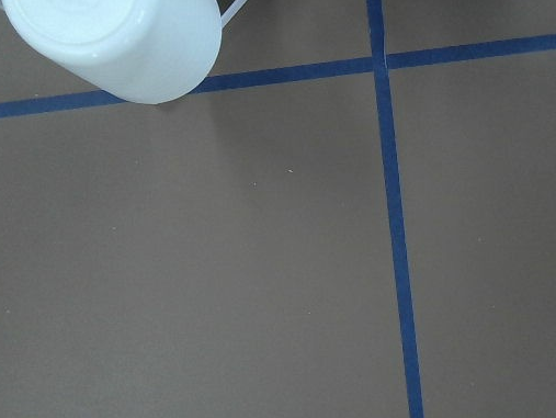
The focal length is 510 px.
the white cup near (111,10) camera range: 0.179 m
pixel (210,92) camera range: 0.339 m
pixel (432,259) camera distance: 0.344 m
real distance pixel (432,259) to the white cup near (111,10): 0.254 m
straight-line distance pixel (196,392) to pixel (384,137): 0.220 m
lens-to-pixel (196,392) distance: 0.366 m
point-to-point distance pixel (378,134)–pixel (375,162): 0.019 m
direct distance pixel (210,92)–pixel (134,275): 0.136 m
